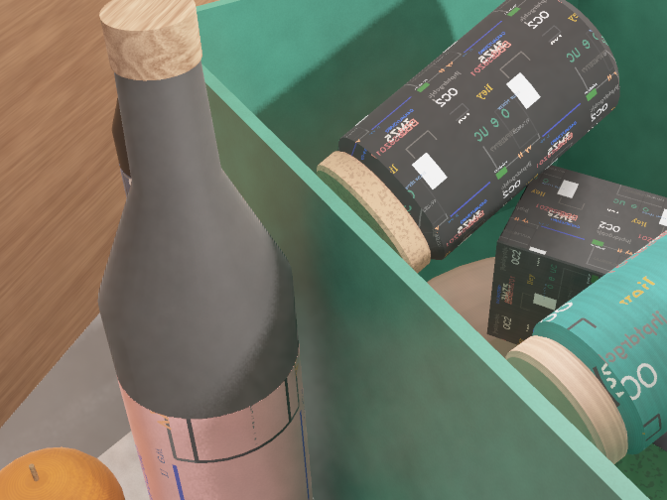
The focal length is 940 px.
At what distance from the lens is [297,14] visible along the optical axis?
51.7 cm

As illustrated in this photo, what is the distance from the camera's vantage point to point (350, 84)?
56.3 centimetres

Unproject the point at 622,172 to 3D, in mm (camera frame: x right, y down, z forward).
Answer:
(199, -54, 642)

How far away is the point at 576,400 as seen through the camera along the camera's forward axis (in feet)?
1.184

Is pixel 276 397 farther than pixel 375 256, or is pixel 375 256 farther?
pixel 276 397

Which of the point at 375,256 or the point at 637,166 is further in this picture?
the point at 637,166

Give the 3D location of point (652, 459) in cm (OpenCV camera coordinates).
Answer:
(14.9, 9.8, 43.6)

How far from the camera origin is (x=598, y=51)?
0.464 meters

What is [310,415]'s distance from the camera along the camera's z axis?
0.464 meters

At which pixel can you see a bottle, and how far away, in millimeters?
(196, 286), 334 millimeters

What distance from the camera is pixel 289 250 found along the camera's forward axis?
0.406 metres

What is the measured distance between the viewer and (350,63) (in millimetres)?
554

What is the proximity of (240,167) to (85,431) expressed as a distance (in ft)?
0.731

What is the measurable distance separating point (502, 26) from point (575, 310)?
0.533 feet

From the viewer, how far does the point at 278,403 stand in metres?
0.379

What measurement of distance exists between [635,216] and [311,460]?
21.1 cm

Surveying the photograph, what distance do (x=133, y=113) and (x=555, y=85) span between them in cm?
23.4
